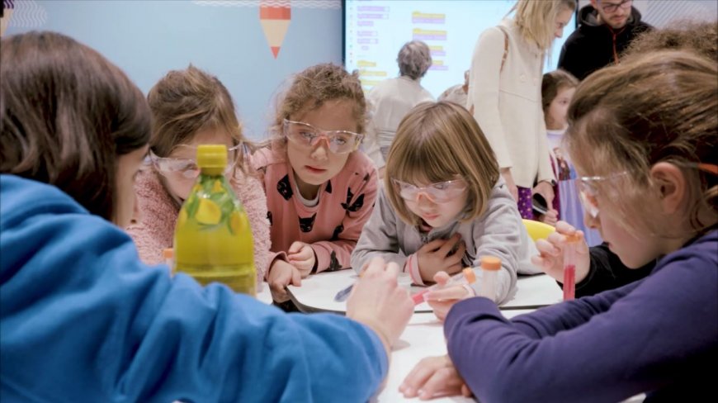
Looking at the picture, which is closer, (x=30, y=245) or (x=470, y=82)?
(x=30, y=245)

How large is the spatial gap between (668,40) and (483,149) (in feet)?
1.52

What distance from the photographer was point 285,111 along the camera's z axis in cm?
174

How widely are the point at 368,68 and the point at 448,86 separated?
1.94 ft

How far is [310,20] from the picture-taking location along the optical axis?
14.2 feet

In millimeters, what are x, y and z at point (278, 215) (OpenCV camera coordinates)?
(-233, 39, 1828)

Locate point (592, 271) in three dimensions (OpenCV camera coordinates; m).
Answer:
(0.46, 0.14, 1.24)

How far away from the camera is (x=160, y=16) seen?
418 cm

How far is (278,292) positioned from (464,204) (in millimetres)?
455

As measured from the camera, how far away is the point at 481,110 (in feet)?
8.48

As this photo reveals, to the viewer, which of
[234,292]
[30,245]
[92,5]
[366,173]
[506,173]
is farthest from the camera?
[92,5]

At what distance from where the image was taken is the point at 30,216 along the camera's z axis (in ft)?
1.73

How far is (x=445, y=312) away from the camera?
107cm

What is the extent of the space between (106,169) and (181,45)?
12.6 ft

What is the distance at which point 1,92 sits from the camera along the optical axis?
583mm

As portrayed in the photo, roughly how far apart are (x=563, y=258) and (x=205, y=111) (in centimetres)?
82

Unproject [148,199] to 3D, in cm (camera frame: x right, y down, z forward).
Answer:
(-48, 0, 144)

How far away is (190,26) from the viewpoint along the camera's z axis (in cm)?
421

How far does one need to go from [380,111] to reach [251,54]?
3.86 feet

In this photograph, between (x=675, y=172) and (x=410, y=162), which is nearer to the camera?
(x=675, y=172)

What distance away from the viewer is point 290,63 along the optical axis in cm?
434

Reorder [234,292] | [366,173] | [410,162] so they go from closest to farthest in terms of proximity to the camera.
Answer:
[234,292]
[410,162]
[366,173]

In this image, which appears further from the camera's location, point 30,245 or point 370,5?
point 370,5
